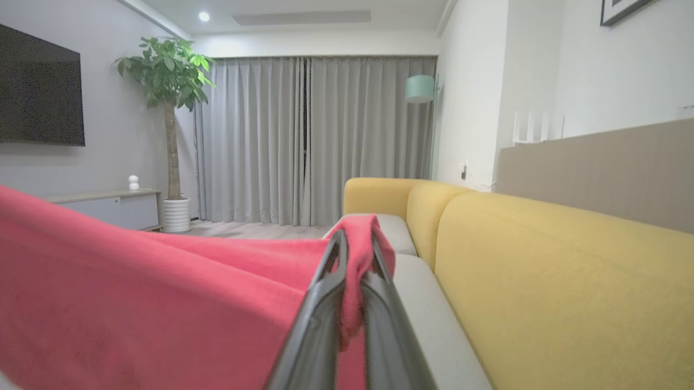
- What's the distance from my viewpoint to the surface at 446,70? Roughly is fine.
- 2.8 metres.
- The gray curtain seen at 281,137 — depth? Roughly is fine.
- 3.6 metres.
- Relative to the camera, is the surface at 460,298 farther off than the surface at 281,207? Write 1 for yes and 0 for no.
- 0
